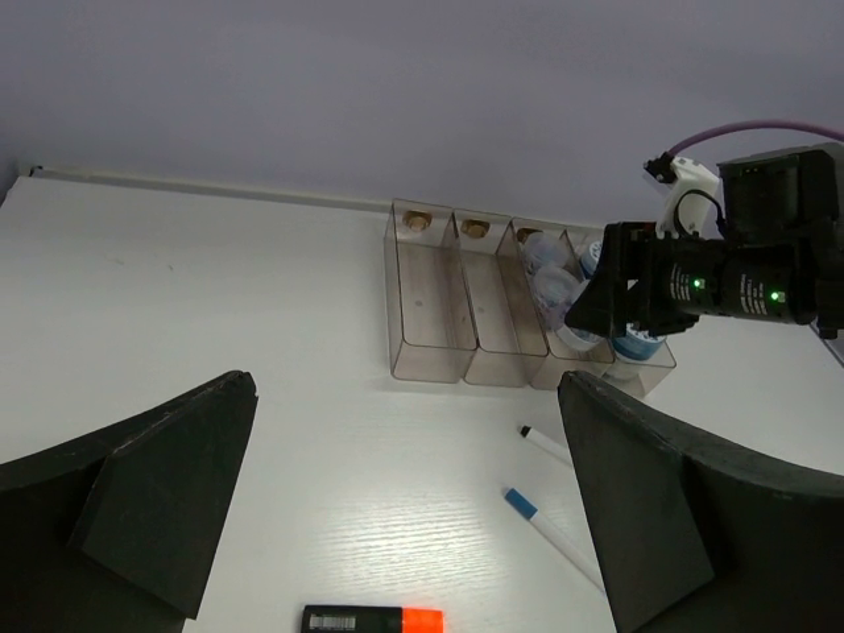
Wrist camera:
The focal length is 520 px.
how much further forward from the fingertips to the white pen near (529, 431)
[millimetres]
about 166 mm

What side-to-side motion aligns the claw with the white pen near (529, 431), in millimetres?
113 mm to the right

